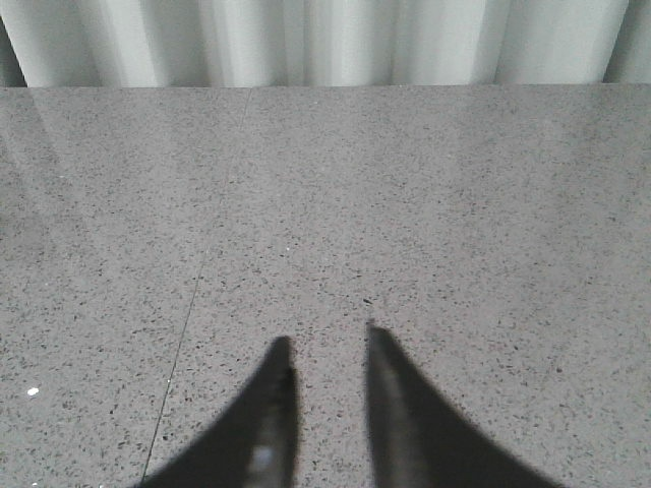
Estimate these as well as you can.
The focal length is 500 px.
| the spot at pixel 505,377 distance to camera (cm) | 30.6 |
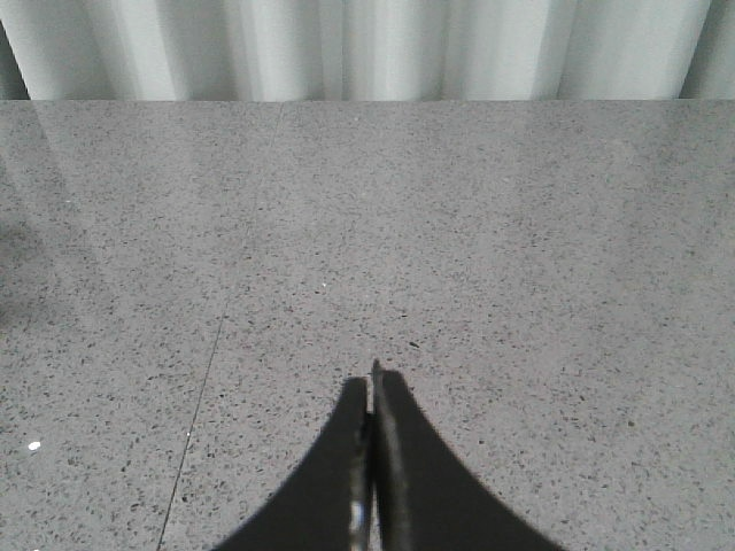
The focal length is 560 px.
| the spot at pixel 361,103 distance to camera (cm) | 62.2 |
